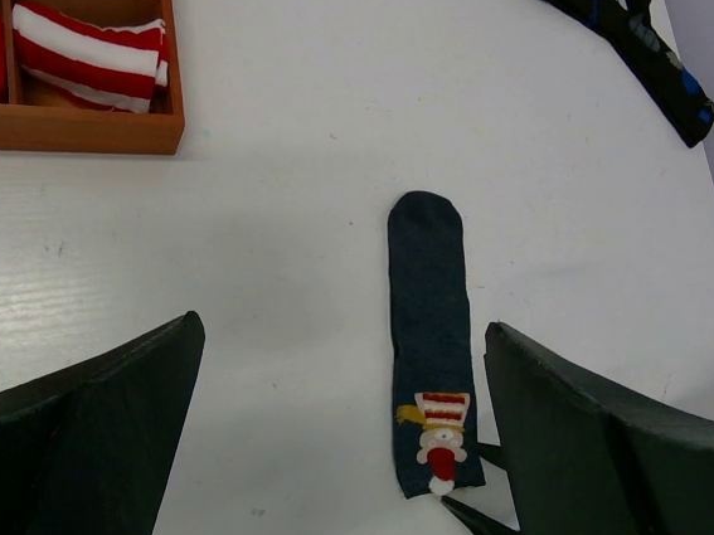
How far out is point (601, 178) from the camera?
57.3 cm

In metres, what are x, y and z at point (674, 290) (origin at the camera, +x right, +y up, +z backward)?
(0.392, -0.028, -0.599)

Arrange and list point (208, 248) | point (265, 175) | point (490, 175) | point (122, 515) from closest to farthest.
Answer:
point (122, 515) < point (208, 248) < point (265, 175) < point (490, 175)

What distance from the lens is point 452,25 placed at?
0.508m

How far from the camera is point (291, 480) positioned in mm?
345

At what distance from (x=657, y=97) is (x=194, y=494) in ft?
2.385

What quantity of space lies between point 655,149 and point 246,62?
0.541 m

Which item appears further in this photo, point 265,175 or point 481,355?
point 481,355

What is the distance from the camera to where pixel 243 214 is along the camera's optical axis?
36.6 cm

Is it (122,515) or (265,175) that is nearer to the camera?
(122,515)

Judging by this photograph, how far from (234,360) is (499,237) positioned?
0.278 m

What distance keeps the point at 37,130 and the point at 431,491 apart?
0.367m

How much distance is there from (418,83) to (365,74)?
58 mm

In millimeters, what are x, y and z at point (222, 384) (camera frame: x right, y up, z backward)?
(-92, -80, -337)

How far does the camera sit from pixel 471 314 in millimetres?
445

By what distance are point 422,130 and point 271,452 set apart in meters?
0.308

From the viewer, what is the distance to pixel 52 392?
8.6cm

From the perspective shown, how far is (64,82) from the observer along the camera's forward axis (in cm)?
29.9

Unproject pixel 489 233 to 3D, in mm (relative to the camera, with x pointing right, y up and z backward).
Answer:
(128, 33, -475)

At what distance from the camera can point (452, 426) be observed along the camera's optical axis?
1.326 ft

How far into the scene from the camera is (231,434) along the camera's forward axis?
333 mm

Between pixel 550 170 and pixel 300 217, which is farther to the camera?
pixel 550 170

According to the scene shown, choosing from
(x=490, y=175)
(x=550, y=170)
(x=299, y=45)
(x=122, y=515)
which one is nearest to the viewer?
(x=122, y=515)
